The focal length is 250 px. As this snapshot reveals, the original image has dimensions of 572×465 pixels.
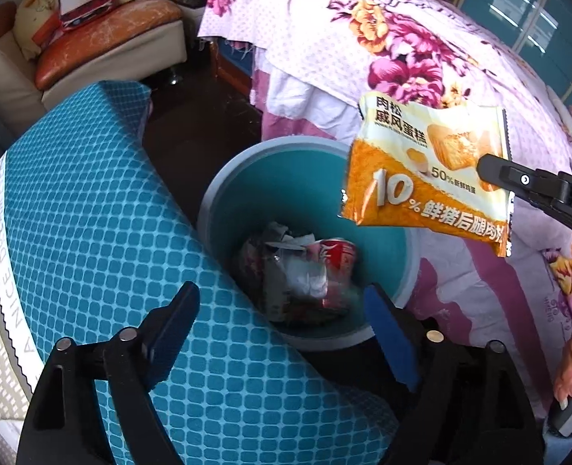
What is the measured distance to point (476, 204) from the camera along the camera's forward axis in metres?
0.11

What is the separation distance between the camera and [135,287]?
14.3 centimetres

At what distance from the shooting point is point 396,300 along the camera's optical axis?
217mm

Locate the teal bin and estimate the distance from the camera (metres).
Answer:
[223,186], 0.243 metres

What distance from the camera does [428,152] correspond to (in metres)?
0.12

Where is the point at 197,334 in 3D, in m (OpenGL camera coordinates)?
(-0.055, -0.065, -0.138)

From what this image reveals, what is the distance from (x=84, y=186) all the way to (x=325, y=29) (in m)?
0.37

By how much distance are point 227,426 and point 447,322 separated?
0.53m

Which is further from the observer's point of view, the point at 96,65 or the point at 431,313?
the point at 96,65

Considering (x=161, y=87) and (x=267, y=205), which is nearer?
(x=267, y=205)

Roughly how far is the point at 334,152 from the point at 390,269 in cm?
15.7

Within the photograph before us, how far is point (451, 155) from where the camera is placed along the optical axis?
12.5 cm

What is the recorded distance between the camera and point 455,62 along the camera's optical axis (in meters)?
0.21

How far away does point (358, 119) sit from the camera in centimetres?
34.8

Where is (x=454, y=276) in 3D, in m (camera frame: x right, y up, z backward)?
(0.296, -0.080, -0.354)

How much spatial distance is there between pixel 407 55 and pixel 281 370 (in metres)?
0.36

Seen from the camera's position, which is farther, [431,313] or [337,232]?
[431,313]

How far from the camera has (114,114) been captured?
7.96 inches
